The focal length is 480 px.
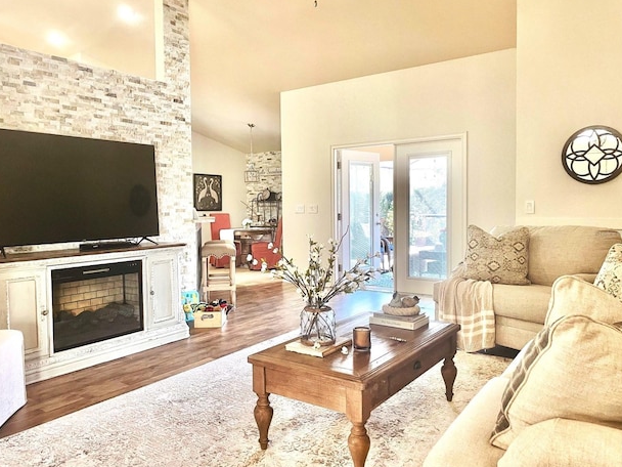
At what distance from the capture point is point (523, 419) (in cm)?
118

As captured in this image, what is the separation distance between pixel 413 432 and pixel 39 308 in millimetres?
2553

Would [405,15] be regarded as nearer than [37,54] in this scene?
No

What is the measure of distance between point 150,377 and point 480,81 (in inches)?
172

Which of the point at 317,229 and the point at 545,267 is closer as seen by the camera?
the point at 545,267

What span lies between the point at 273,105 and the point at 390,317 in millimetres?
5440

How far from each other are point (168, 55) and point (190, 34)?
115cm

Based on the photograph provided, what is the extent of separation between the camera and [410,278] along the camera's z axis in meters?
6.03

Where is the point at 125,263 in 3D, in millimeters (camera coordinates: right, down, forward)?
(-1473, 240, 3821)

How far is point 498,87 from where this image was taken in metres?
5.12

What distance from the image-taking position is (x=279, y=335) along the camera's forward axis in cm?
434

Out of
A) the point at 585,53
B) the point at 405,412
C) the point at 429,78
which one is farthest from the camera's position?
the point at 429,78

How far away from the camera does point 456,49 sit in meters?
5.12

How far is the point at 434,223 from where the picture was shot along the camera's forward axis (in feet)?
18.9

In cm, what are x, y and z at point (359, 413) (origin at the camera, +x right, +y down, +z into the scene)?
(20, 72, 195)

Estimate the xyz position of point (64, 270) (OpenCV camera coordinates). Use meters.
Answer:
(-1.75, 0.27, 3.42)

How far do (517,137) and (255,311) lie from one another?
3165 mm

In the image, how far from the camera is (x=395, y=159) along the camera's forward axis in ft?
19.6

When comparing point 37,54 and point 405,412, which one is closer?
point 405,412

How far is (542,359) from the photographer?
115 centimetres

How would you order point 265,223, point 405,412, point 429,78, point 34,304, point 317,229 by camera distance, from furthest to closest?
point 265,223 → point 317,229 → point 429,78 → point 34,304 → point 405,412

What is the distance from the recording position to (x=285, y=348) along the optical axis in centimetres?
231

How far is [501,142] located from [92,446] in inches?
182
